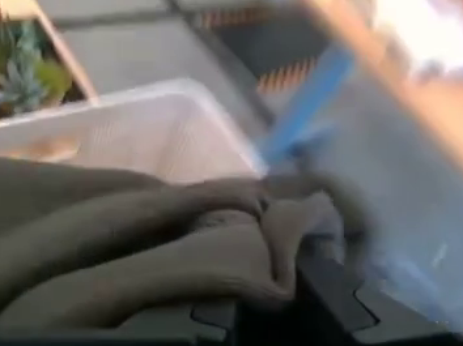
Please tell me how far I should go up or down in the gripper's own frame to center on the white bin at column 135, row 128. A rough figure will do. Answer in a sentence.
The gripper's vertical error to the white bin at column 135, row 128, expressed in its own frame, is 3 cm down.

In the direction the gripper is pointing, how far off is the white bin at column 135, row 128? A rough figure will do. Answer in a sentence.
In the gripper's forward direction, the gap from the tips to the white bin at column 135, row 128 measures 27 cm.

